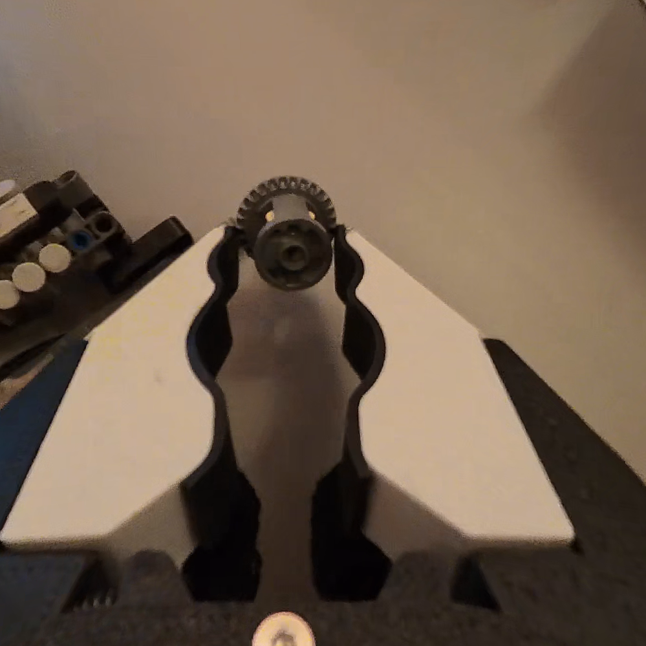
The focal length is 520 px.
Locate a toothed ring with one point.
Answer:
(288, 235)

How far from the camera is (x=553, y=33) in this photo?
20.8 centimetres

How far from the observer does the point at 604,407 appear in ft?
0.55

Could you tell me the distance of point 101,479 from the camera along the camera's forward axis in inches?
2.74

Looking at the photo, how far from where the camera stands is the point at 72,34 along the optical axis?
0.20 meters

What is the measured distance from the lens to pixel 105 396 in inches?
3.22

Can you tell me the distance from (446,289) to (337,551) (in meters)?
0.09

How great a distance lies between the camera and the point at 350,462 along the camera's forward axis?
0.07m

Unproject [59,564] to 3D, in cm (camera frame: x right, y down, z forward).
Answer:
(-3.1, 2.8, 6.1)

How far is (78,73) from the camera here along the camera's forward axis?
0.20 m

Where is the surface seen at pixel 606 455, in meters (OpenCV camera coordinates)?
(0.039, 0.018, 0.077)

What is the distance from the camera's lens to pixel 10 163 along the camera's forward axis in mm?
185
